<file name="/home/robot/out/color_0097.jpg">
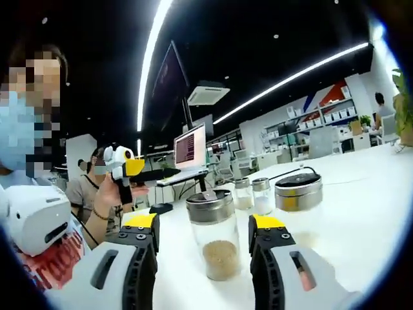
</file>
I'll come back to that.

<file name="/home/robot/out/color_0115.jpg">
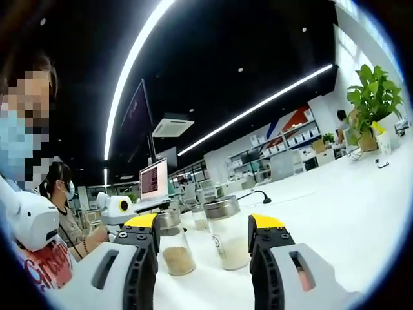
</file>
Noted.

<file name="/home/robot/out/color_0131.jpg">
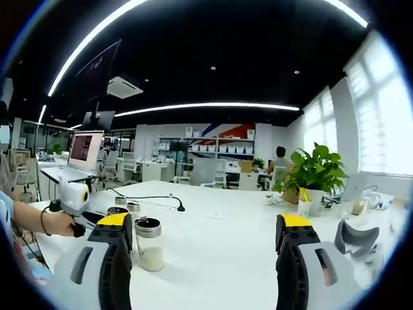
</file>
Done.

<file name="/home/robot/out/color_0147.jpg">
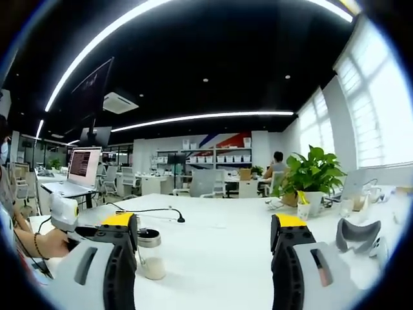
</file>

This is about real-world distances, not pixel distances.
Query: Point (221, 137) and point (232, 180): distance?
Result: 2.7 m
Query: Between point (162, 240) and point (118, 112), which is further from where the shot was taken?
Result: point (118, 112)
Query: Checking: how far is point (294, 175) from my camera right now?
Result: 0.6 m
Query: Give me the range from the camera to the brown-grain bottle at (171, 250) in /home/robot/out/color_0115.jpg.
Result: 0.2 m
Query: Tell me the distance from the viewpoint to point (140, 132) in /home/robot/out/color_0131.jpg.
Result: 5.2 m
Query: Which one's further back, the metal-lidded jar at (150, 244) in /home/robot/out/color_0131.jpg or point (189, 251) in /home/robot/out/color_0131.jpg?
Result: point (189, 251) in /home/robot/out/color_0131.jpg
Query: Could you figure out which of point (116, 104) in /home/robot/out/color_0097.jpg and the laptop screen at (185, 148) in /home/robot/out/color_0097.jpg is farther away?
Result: point (116, 104) in /home/robot/out/color_0097.jpg
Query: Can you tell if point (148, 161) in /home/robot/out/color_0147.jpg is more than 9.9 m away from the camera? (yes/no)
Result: no
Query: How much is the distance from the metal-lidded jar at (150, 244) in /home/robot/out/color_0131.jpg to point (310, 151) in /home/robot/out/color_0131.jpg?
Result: 4.0 m
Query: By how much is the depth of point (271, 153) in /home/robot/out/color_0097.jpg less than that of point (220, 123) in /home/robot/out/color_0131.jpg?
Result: 2.0 m
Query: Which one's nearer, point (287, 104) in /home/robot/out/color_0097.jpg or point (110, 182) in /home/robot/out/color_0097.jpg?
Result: point (110, 182) in /home/robot/out/color_0097.jpg
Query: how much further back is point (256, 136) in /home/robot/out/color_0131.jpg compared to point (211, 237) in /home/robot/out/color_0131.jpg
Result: 4.6 m
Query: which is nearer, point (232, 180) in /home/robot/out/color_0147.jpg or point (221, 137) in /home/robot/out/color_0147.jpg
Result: point (232, 180) in /home/robot/out/color_0147.jpg
